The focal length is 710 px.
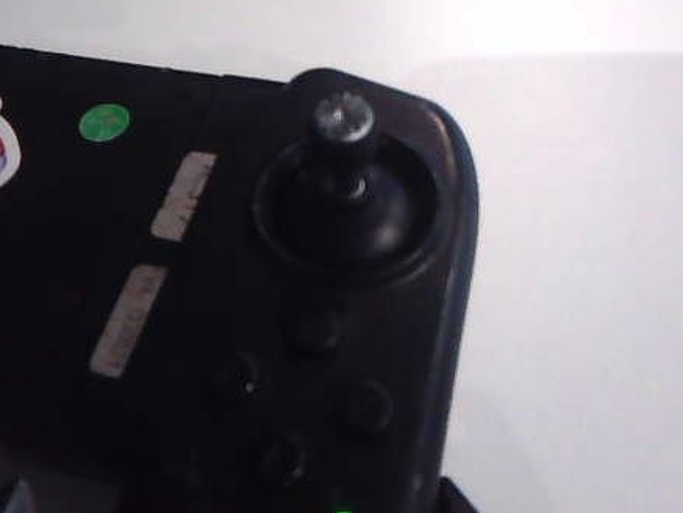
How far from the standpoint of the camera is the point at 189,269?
108 mm

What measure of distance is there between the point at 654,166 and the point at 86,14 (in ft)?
0.48

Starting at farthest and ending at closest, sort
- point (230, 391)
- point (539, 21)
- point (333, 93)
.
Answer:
point (539, 21) > point (333, 93) > point (230, 391)

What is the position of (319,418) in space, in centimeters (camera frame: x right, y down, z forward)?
(-0.3, 2.1, 9.3)

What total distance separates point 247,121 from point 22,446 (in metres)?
0.06

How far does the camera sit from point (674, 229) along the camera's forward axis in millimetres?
144

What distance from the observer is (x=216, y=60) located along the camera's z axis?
0.577ft

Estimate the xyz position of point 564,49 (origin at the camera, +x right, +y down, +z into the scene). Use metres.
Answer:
(0.053, -0.049, 0.169)

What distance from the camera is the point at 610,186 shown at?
15.0 cm

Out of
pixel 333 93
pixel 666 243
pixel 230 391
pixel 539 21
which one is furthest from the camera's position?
pixel 539 21

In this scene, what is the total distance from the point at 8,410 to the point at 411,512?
0.197 ft

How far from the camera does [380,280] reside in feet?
0.33

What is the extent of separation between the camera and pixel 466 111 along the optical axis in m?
0.16

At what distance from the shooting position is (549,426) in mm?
128

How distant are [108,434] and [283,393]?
0.082ft

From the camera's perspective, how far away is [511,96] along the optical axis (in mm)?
164

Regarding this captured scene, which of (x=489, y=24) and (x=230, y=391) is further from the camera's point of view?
(x=489, y=24)

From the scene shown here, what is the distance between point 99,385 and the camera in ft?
0.33

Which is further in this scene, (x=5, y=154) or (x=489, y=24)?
(x=489, y=24)

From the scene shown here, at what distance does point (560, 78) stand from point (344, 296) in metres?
0.09

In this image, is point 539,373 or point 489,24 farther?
point 489,24

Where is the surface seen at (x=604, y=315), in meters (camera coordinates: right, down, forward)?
(0.048, 0.011, 0.137)
